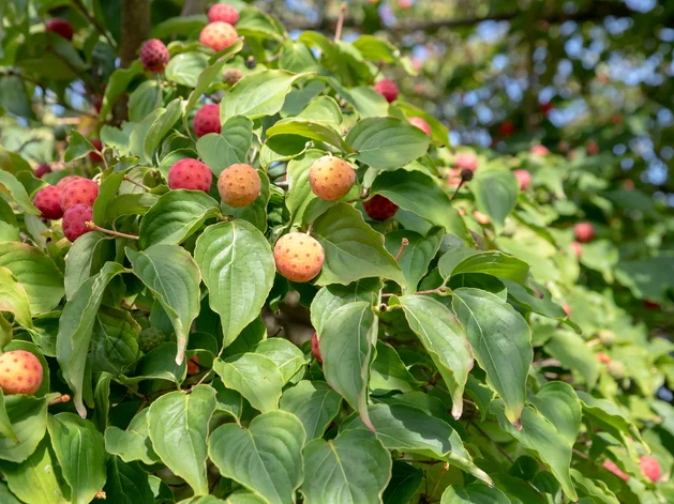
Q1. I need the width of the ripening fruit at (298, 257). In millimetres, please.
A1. 22 mm

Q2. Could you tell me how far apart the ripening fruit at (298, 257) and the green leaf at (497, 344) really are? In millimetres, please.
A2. 95 mm

